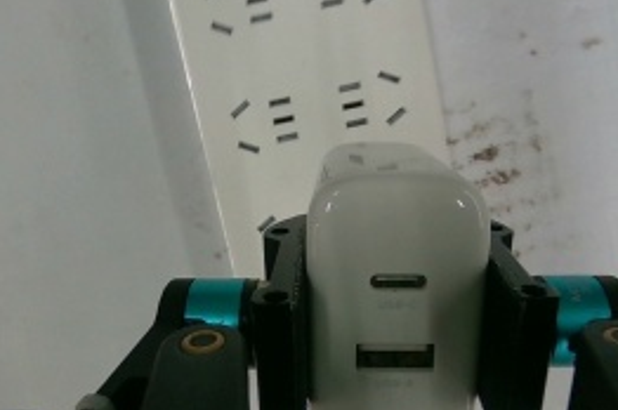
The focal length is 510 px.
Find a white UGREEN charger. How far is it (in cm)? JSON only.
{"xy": [397, 222], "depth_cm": 8.3}
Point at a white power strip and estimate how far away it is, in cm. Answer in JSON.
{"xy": [300, 22], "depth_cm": 17.3}
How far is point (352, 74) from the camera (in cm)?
17.8
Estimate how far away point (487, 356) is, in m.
0.089
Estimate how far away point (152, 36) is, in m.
0.202
